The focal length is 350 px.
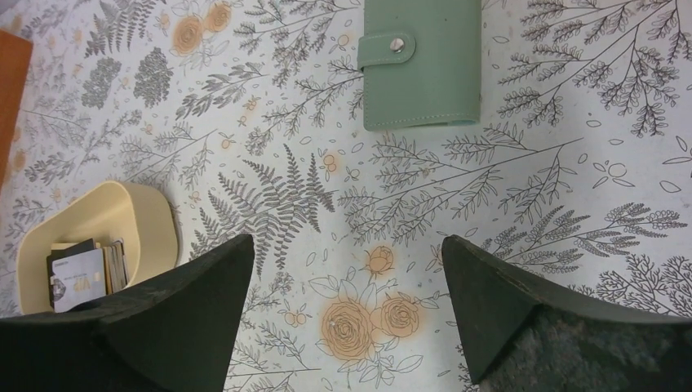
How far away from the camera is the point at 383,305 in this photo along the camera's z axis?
0.241m

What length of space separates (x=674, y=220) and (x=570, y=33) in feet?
0.388

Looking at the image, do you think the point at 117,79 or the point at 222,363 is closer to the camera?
the point at 222,363

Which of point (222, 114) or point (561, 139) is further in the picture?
point (222, 114)

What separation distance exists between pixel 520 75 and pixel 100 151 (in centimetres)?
41.9

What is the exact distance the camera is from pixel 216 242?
0.308 m

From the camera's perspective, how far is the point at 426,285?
0.756 ft

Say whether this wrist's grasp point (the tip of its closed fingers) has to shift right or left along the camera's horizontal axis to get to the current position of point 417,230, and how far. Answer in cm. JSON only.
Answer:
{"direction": "right", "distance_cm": 4.6}

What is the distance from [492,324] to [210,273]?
8.3cm

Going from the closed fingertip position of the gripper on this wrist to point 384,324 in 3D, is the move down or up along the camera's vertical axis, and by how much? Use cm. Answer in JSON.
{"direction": "down", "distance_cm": 6.6}

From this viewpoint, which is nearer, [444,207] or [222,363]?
[222,363]

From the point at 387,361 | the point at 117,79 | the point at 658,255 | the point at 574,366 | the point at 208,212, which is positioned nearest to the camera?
the point at 574,366

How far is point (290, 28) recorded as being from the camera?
0.958 feet

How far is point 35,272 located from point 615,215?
1.695 ft

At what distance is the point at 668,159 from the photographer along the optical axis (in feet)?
0.602

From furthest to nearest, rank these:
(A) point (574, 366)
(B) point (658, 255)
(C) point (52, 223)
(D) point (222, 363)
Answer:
1. (C) point (52, 223)
2. (B) point (658, 255)
3. (D) point (222, 363)
4. (A) point (574, 366)

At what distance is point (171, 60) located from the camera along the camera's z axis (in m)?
0.351

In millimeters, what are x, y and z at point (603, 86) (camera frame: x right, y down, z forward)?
(144, -64, 198)

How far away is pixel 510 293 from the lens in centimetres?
8.8

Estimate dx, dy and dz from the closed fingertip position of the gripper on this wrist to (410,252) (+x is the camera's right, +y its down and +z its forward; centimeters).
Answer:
(4.1, 1.7, 8.7)

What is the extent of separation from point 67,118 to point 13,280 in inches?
8.61

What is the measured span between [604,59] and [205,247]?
0.320m

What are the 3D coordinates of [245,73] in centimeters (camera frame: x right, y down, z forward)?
(-9.2, -11.1, 30.9)

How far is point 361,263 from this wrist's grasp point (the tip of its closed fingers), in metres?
0.105

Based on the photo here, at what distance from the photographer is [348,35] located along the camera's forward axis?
269mm

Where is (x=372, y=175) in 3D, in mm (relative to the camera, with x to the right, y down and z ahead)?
(16, -18, 252)

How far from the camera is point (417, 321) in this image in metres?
0.231
